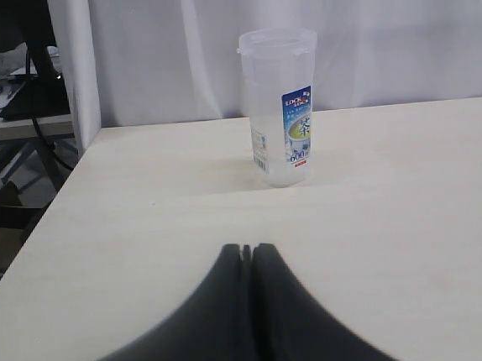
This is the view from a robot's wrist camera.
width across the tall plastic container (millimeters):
69
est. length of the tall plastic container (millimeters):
181
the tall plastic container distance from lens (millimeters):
407
